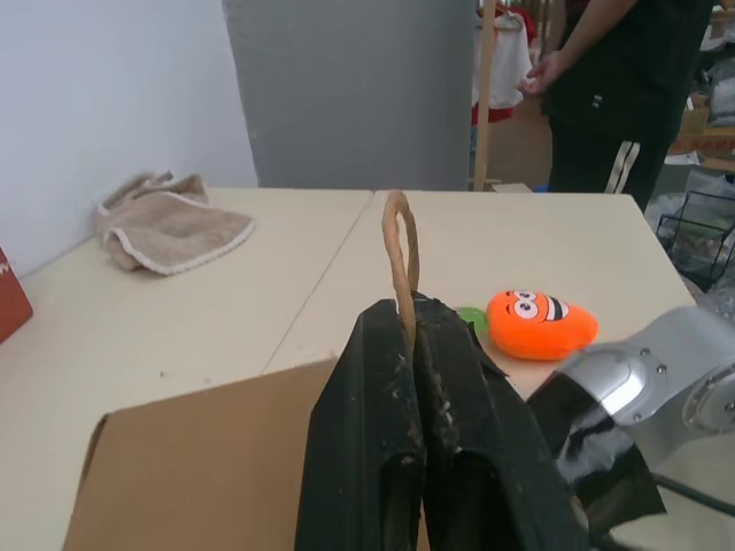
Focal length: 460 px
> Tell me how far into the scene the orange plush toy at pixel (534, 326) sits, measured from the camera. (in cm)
39.7 cm
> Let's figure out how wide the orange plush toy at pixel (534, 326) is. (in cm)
5.7 cm
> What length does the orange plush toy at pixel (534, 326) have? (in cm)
9.3 cm
